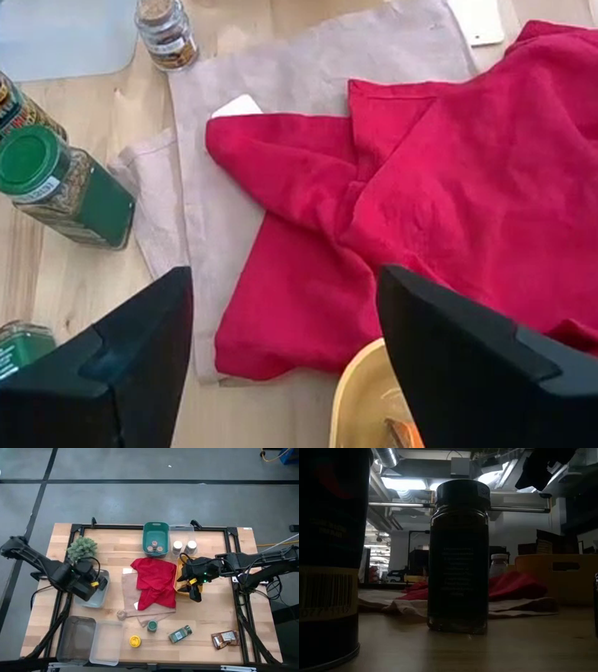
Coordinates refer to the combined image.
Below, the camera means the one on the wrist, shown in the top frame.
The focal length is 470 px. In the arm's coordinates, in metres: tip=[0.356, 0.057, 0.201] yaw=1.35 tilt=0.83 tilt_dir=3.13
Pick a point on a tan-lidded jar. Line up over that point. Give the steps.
Tan-lidded jar: at (163, 22)
Where the gripper would land: (326, 370)
Error right in the picture ≈ -0.101 m
Error up in the picture ≈ 0.252 m
Picture right, in the arm's axes = (cos(yaw), sin(yaw)) = (cos(1.35), sin(1.35)) = (0.219, 0.976)
Picture up, in the arm's axes = (-sin(yaw), cos(yaw)) = (-0.976, 0.219)
Move = error right × picture right + error up × picture up = -0.101 × (0.219, 0.976) + 0.252 × (-0.976, 0.219) = (-0.268, -0.043) m
New position = tip + move = (0.356, 0.057) + (-0.268, -0.043) = (0.088, 0.014) m
Distance to move = √((-0.268)² + (-0.043)²) = 0.271 m
Lined up already (within 0.02 m)? 0.271 ≥ 0.02, so no
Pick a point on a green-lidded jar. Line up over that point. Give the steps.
Green-lidded jar: at (53, 179)
Where the gripper would land: (326, 370)
Error right in the picture ≈ -0.139 m
Error up in the picture ≈ 0.098 m
Picture right, in the arm's axes = (cos(yaw), sin(yaw)) = (cos(1.35), sin(1.35)) = (0.219, 0.976)
Picture up, in the arm's axes = (-sin(yaw), cos(yaw)) = (-0.976, 0.219)
Move = error right × picture right + error up × picture up = -0.139 × (0.219, 0.976) + 0.098 × (-0.976, 0.219) = (-0.126, -0.114) m
New position = tip + move = (0.356, 0.057) + (-0.126, -0.114) = (0.230, -0.057) m
Distance to move = √((-0.126)² + (-0.114)²) = 0.170 m
Lined up already (within 0.02 m)? 0.170 ≥ 0.02, so no
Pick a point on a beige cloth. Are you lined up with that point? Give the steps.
Beige cloth: at (255, 79)
Where the gripper would land: (326, 370)
Error right in the picture ≈ -0.039 m
Error up in the picture ≈ 0.226 m
Picture right, in the arm's axes = (cos(yaw), sin(yaw)) = (cos(1.35), sin(1.35)) = (0.219, 0.976)
Picture up, in the arm's axes = (-sin(yaw), cos(yaw)) = (-0.976, 0.219)
Move = error right × picture right + error up × picture up = -0.039 × (0.219, 0.976) + 0.226 × (-0.976, 0.219) = (-0.229, 0.011) m
New position = tip + move = (0.356, 0.057) + (-0.229, 0.011) = (0.127, 0.068) m
Distance to move = √((-0.229)² + 0.011²) = 0.229 m
Lined up (within 0.02 m)? 0.229 ≥ 0.02, so no
